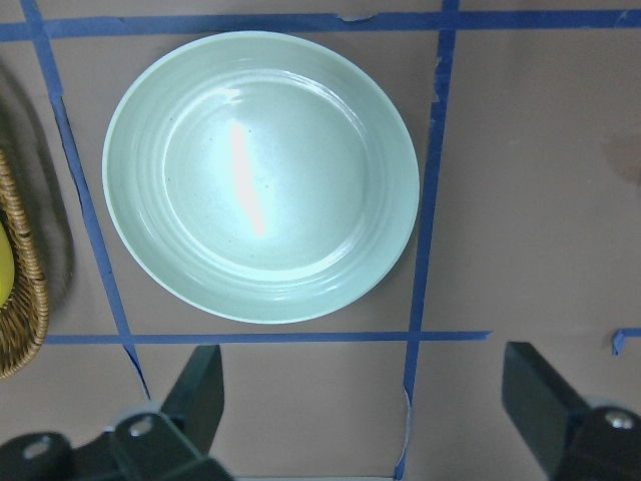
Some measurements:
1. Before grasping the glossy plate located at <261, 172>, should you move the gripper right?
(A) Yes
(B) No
B
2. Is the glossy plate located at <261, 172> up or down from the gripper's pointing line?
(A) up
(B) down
A
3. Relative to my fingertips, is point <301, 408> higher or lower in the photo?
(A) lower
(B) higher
A
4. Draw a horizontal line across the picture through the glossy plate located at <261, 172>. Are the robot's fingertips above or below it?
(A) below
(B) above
A
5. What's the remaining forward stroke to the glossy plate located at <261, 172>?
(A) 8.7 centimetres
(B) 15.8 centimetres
B
